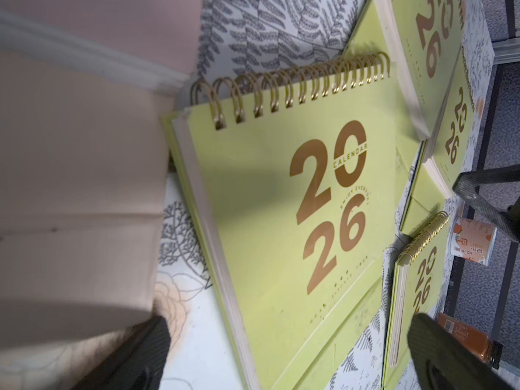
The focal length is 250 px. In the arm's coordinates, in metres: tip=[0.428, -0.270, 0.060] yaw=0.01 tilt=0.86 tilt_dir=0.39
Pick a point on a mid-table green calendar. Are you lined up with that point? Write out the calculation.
Mid-table green calendar: at (292, 214)
Going straight down, the gripper lands at: (251, 300)
Offset right in the image ≈ 0.026 m
Offset up in the image ≈ 0.031 m
Image right, in the arm's axes = (cos(yaw), sin(yaw)) = (cos(0.01), sin(0.01)) = (1.000, 0.010)
Image up, in the arm's axes = (-sin(yaw), cos(yaw)) = (-0.010, 1.000)
Move = offset right × image right + offset up × image up = 0.026 × (1.000, 0.010) + 0.031 × (-0.010, 1.000) = (0.026, 0.031) m
Target = tip + move = (0.428, -0.270) + (0.026, 0.031) = (0.454, -0.239) m
Distance to move = √(0.026² + 0.031²) = 0.040 m
Lined up (within 0.02 m)? 0.040 ≥ 0.02, so no
